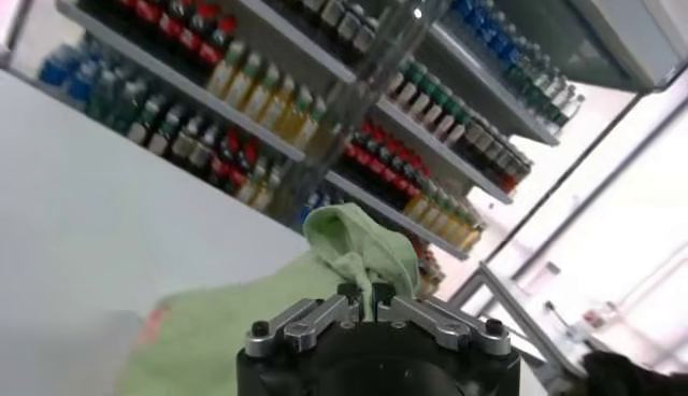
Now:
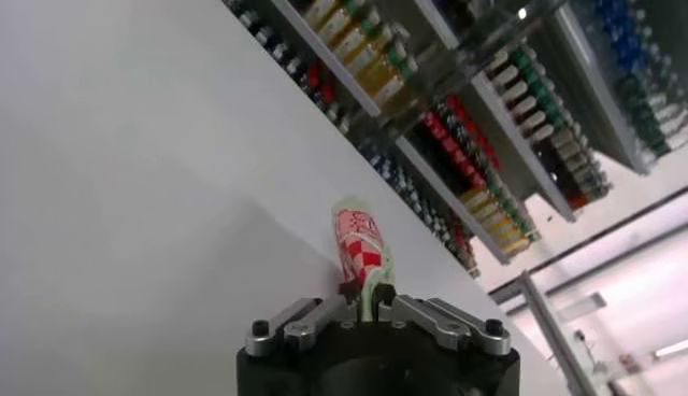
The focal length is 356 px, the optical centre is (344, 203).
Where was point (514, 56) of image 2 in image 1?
[408, 74]
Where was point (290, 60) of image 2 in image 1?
[206, 130]
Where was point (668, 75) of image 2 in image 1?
[542, 58]
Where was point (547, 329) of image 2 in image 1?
[514, 310]
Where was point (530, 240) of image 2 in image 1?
[479, 231]
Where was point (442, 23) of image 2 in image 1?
[334, 63]
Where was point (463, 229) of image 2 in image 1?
[418, 239]
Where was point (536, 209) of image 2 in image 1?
[478, 201]
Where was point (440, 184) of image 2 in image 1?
[380, 205]
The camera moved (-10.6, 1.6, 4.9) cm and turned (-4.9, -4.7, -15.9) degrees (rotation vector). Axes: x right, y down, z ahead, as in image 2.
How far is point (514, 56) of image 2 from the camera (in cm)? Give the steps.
Same point in image 1: (408, 74)
Lens distortion: small
Corrected for the turn = (408, 74) rotated by (4.9, 4.7, 15.9) degrees = (480, 64)
Parallax in x = 480 - 514 = -34 px
Pixels from centre = 480 - 344 = 136 px
Depth = (focal length * move right - pixels from centre * move ahead) / parallax = (356 * (-10.6) - 136 * 4.9) / (-34) = (-3773.6 - 666.4) / (-34) = -4440 / (-34) = 130.6 cm
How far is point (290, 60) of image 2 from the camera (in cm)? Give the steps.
Same point in image 1: (206, 130)
Lens distortion: small
Corrected for the turn = (206, 130) rotated by (4.9, 4.7, 15.9) degrees = (264, 69)
Parallax in x = 264 - 290 = -26 px
Pixels from centre = 264 - 344 = -80 px
Depth = (focal length * move right - pixels from centre * move ahead) / parallax = (356 * (-10.6) - (-80) * 4.9) / (-26) = (-3773.6 - (-392)) / (-26) = -3381.6 / (-26) = 130.1 cm
